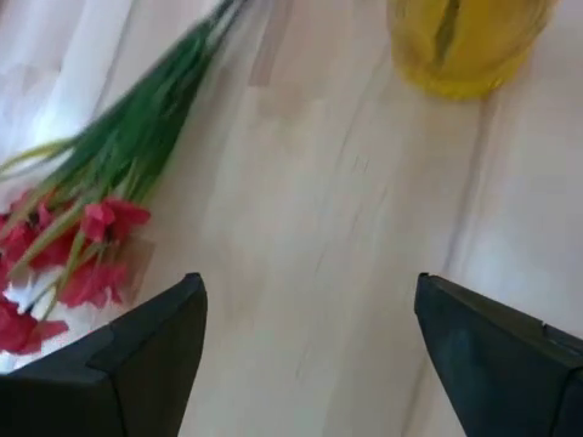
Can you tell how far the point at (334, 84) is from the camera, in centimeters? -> The picture puts the point at (334, 84) at a depth of 20.0 cm.
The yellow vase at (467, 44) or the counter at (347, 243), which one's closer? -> Of the counter at (347, 243) and the yellow vase at (467, 44), the lower depth value goes to the yellow vase.
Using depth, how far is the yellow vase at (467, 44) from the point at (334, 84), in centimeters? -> The distance from the yellow vase at (467, 44) to the point at (334, 84) is 6.5 cm.
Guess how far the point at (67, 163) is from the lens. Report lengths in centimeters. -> Seen from the camera, the point at (67, 163) lies at a depth of 20.9 cm.
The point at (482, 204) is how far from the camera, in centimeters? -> The point at (482, 204) lies at roughly 17.4 cm from the camera.
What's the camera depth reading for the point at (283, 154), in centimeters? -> The camera's distance to the point at (283, 154) comes out to 20.1 cm.
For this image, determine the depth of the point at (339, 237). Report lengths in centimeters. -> The camera is separated from the point at (339, 237) by 18.7 cm.
